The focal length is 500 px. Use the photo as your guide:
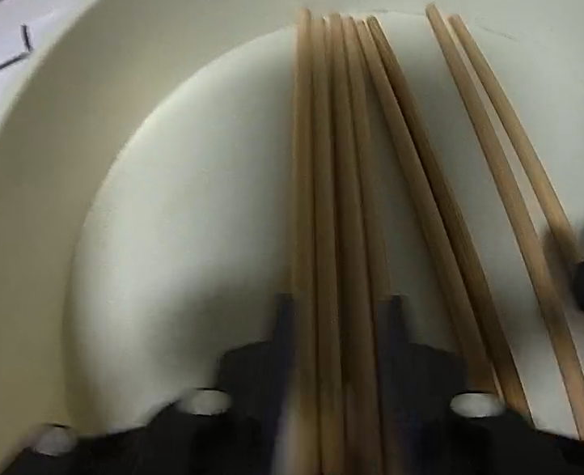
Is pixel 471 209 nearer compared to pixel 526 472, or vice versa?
pixel 526 472

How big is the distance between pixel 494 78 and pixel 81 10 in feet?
0.52

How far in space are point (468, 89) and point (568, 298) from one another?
0.09 metres

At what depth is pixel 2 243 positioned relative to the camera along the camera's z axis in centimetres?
10.7

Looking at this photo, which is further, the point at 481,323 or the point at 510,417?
the point at 481,323

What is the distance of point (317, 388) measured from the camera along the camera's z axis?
145mm

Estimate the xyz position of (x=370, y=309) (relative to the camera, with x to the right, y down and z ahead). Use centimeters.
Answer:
(2.4, 2.2, 15.1)

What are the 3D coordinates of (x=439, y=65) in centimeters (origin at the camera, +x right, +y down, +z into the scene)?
(5.9, -6.9, 18.5)

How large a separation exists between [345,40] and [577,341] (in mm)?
145

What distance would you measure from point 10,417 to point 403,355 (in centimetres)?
9.2

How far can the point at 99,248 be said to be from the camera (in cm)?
15.0

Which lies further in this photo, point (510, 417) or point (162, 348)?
point (162, 348)

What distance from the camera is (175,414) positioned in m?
0.08

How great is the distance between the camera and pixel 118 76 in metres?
0.14

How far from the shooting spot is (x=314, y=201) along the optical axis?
16.3cm

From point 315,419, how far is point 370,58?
130 mm

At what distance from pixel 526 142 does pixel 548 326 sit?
7.3 cm

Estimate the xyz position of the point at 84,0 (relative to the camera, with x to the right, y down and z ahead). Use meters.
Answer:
(-0.056, -0.060, 0.112)

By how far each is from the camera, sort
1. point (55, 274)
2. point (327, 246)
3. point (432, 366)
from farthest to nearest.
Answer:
1. point (327, 246)
2. point (55, 274)
3. point (432, 366)

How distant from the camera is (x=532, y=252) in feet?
0.54

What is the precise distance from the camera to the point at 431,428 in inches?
3.09

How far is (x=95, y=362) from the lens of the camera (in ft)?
0.46

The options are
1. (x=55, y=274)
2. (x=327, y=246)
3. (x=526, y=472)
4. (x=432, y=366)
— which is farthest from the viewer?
(x=327, y=246)
